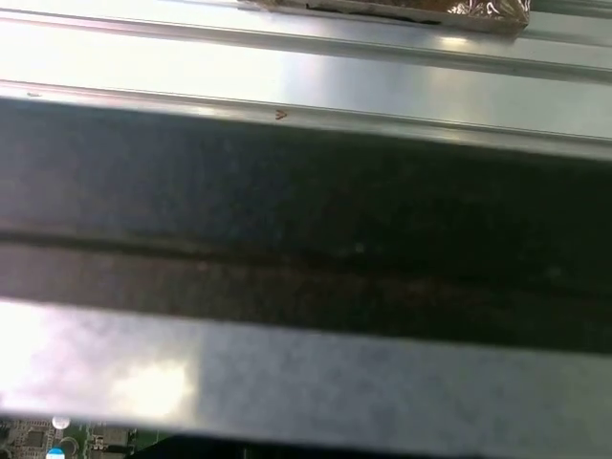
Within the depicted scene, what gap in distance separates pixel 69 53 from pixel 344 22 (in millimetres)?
151

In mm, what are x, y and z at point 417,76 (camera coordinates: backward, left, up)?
(-208, -63, 86)

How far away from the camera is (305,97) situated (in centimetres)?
20.6

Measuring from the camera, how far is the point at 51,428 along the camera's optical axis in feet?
0.53

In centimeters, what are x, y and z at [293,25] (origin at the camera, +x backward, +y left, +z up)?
(-20.7, 0.6, 11.5)

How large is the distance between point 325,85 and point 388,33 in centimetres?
4.6

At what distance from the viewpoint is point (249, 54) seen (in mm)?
206

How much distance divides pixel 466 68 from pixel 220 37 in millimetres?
137

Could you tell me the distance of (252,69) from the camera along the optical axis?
206mm

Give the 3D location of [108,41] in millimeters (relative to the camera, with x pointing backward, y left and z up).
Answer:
(-205, 107, 105)

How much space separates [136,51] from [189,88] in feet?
0.12

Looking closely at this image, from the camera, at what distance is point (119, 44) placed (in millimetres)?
205

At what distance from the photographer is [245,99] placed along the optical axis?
206mm

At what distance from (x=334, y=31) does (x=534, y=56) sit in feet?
0.37

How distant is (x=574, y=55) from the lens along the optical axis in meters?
0.21

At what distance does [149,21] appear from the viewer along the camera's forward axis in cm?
20.6

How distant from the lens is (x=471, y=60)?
20.9 centimetres

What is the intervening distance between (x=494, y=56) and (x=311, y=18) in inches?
4.10
